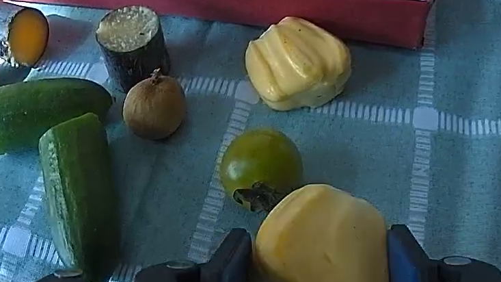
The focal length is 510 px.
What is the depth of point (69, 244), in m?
0.184
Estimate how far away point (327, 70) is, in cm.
24.3
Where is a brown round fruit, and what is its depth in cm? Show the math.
Pixel: (153, 109)
Edges: (128, 127), (182, 88)
Span in the image = √((182 − 128)² + (127 − 88)²) = 67 px
True span ≈ 3.2 cm
Distance from the camera = focal length × true span ÷ span in the image = 510 × 3.2 ÷ 67 = 24.4 cm
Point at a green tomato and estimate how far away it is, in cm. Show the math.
Pixel: (260, 165)
Edges: (228, 193), (292, 142)
Span in the image = √((292 − 228)² + (193 − 142)²) = 82 px
True span ≈ 3.3 cm
Distance from the camera = focal length × true span ÷ span in the image = 510 × 3.3 ÷ 82 = 20.5 cm
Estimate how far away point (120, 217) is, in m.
0.216
